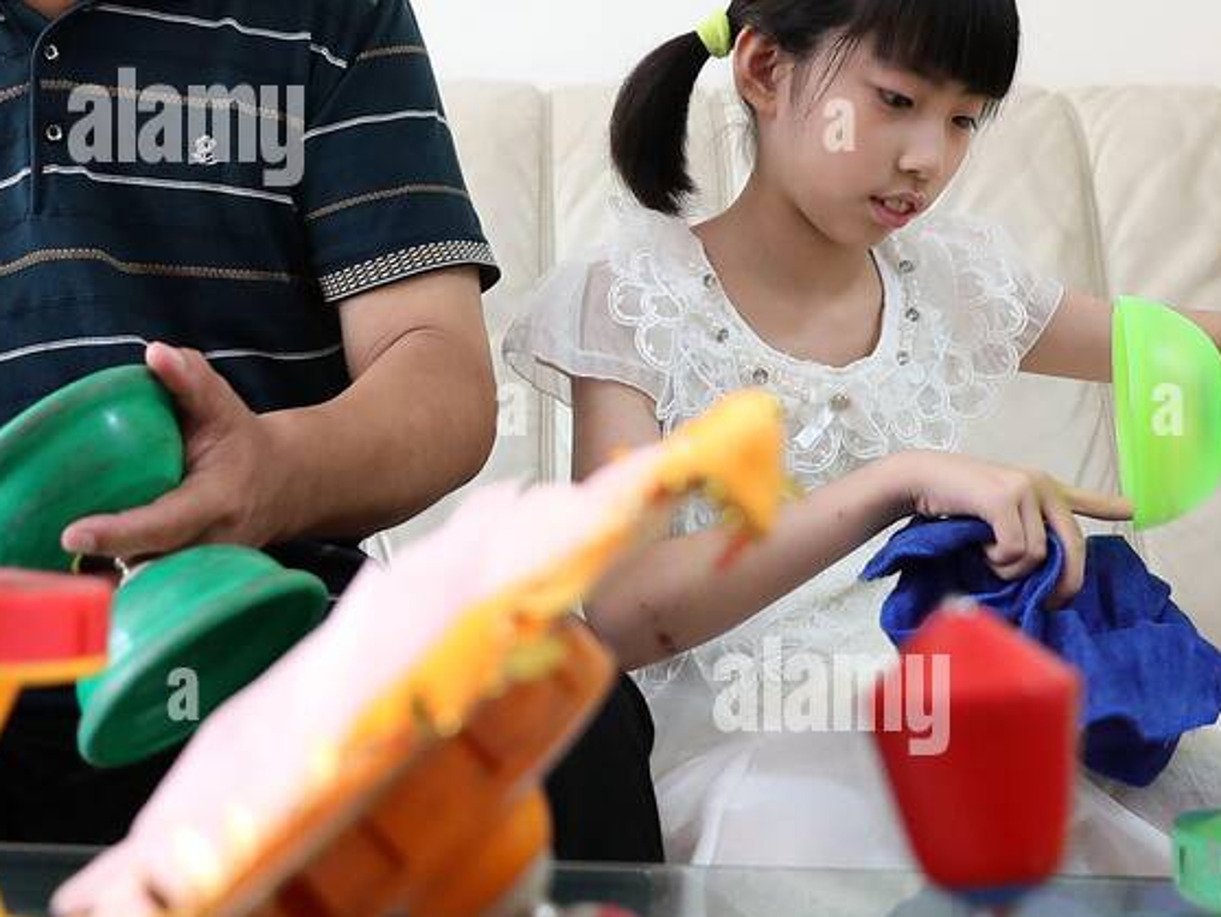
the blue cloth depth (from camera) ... 1.7 m.
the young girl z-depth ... 2.1 m.
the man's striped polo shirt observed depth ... 1.9 m.
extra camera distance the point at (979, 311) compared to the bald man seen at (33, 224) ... 0.3 m.
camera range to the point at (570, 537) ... 1.1 m.
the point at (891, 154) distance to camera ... 2.0 m.
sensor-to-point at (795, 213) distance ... 2.1 m.
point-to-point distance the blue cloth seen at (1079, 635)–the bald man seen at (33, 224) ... 0.6 m.
